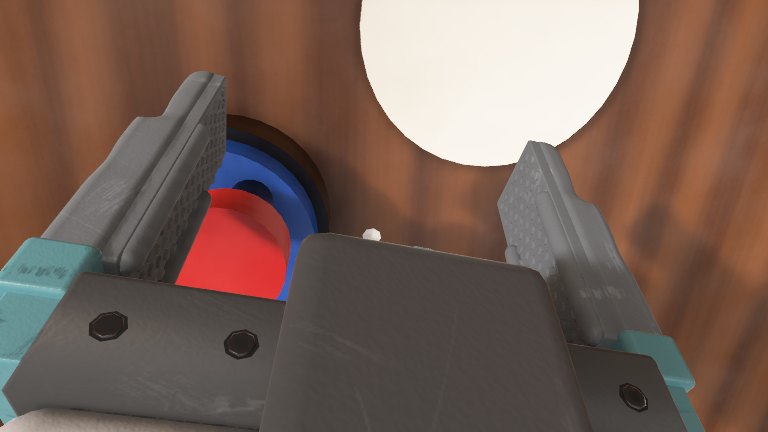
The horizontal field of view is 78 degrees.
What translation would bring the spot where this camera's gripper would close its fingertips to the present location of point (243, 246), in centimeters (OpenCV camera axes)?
(-4.4, 3.3, 0.1)

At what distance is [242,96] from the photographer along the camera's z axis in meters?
0.244

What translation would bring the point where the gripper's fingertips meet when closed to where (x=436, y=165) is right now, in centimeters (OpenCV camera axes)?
(3.2, -0.5, 11.1)

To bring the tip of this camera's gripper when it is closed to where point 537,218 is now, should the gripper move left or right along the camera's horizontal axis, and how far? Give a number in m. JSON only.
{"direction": "right", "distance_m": 0.047}

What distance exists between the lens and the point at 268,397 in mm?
42

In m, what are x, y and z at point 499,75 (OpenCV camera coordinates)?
(0.059, -0.072, 0.245)

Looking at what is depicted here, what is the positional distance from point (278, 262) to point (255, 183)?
0.062m

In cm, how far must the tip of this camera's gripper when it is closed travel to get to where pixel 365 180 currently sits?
11.1

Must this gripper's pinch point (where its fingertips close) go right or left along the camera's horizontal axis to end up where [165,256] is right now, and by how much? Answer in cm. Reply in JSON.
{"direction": "left", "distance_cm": 4.8}

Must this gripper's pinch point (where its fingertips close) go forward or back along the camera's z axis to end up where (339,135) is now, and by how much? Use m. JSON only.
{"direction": "forward", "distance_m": 0.100}

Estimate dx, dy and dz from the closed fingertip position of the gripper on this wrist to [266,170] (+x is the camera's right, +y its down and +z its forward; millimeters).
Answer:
(-50, 3, 56)

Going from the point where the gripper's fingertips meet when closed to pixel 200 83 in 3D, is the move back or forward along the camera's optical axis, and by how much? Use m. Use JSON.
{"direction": "back", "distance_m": 0.023}

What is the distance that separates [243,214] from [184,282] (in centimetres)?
3.3

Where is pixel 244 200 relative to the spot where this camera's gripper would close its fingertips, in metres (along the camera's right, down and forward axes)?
(-0.045, 0.018, 0.006)

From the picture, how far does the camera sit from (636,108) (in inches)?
10.42

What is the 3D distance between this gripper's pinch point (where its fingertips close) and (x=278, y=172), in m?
0.077

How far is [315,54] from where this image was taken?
239mm

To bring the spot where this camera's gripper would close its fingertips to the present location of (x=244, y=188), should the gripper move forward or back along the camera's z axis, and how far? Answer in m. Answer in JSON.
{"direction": "forward", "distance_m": 0.047}

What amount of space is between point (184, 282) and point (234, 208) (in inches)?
1.27

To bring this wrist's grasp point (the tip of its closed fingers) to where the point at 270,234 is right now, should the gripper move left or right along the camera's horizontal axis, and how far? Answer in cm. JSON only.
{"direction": "left", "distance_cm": 3.4}
